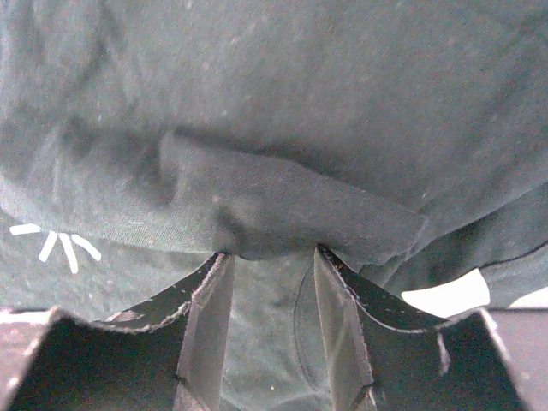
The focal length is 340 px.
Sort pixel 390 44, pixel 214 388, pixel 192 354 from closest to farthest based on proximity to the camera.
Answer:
pixel 192 354
pixel 214 388
pixel 390 44

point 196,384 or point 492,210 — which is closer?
point 196,384

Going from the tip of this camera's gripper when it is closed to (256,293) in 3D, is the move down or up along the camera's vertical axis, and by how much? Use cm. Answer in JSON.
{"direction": "down", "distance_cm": 2.5}

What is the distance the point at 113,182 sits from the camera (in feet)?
0.478

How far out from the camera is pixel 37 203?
5.98 inches

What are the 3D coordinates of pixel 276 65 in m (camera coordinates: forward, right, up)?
(0.131, -0.001, 0.056)

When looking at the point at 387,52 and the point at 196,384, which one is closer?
the point at 196,384

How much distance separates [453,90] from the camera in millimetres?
127

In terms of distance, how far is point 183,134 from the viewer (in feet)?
0.477

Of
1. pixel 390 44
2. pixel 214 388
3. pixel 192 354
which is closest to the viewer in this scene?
pixel 192 354

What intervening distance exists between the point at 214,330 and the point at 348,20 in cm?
11.7

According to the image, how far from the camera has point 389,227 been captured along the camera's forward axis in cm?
13.8

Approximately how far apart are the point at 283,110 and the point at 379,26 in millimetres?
46

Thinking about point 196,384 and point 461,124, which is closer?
point 196,384

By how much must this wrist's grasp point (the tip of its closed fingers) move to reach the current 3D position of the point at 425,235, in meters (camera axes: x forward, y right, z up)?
(0.003, 0.069, 0.008)

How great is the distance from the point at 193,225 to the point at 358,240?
0.069m

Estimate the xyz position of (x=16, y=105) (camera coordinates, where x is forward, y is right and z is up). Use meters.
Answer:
(0.145, -0.114, 0.045)

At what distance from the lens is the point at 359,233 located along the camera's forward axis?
0.138 m

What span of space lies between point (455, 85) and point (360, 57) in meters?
0.037

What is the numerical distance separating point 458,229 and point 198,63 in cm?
13.3

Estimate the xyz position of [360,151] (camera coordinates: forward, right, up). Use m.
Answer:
(0.141, 0.035, 0.024)

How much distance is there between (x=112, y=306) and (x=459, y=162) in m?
0.197

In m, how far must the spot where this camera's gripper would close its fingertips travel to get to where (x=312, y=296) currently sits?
0.043

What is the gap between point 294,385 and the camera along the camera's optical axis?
0.677ft

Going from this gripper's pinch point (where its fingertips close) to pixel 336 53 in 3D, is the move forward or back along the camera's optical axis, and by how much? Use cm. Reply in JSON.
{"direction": "back", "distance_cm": 2.3}

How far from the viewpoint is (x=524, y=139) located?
132mm

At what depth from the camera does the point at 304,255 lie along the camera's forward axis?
0.162m
